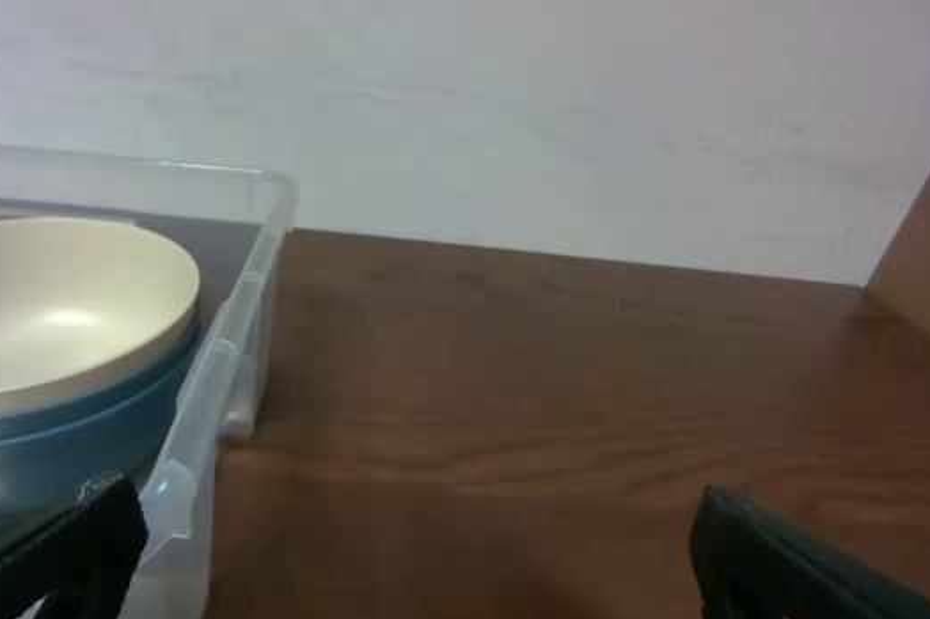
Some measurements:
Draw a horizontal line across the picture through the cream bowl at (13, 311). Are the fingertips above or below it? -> below
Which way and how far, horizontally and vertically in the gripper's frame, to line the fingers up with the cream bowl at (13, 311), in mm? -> 218mm left; 56mm down
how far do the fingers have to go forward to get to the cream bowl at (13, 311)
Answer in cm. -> 21.3cm
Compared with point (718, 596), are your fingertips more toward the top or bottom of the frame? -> top
